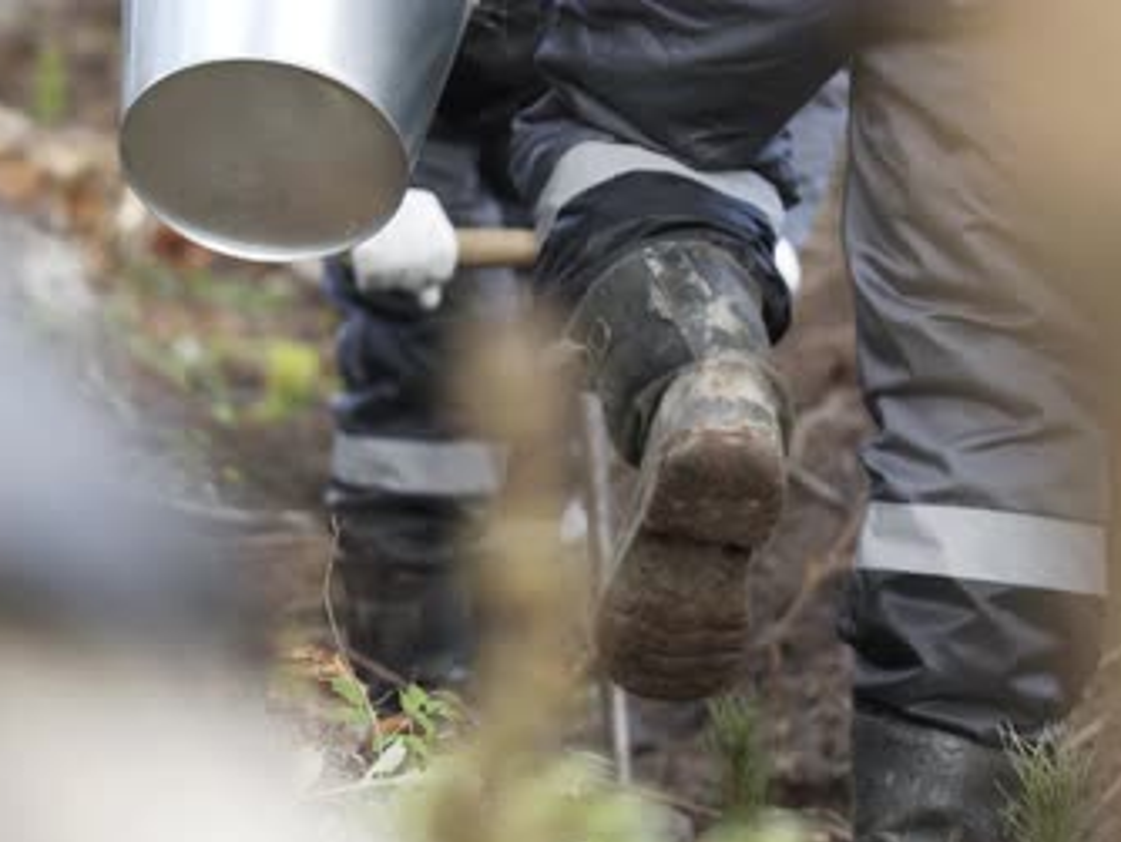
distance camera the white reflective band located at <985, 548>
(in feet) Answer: 8.6
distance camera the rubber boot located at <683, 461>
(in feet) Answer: 8.5
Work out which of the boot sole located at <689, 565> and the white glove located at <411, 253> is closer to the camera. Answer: boot sole
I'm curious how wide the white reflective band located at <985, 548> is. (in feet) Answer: 0.2
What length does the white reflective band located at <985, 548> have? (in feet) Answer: 0.6
